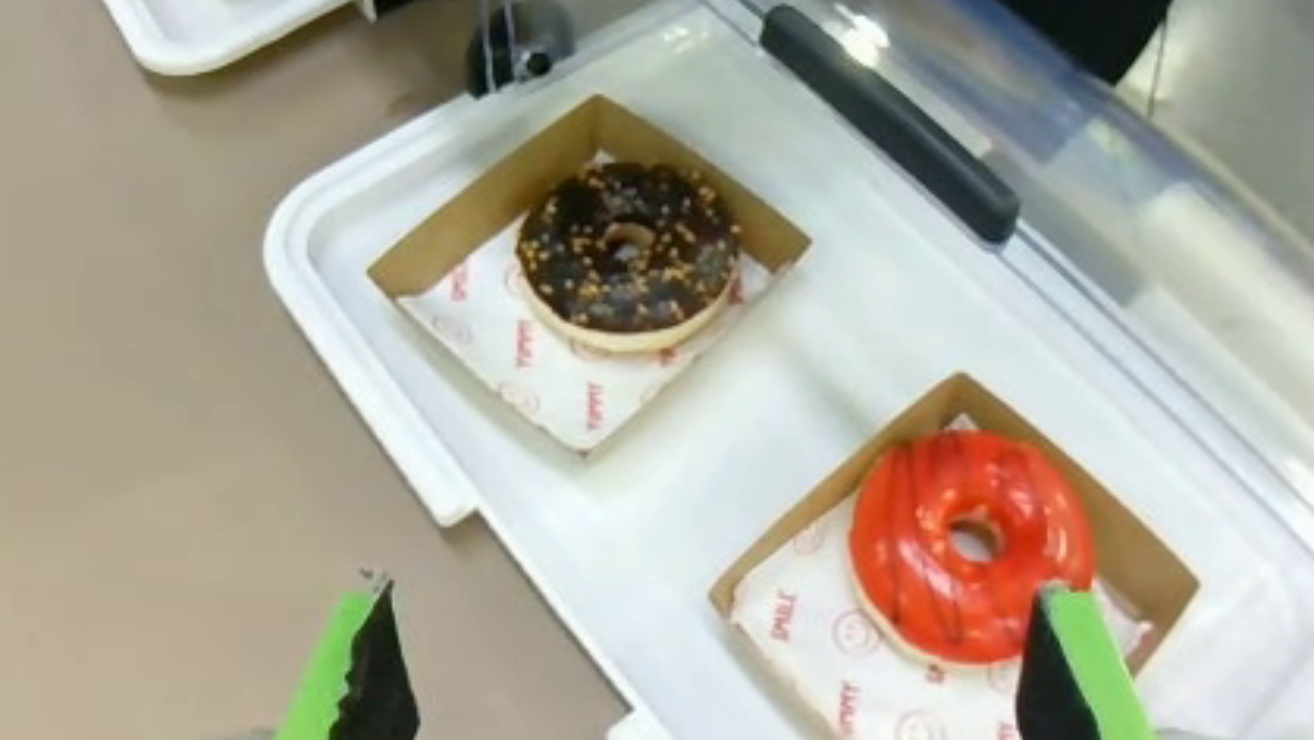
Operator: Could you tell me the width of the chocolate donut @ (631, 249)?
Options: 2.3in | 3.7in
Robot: 3.7in
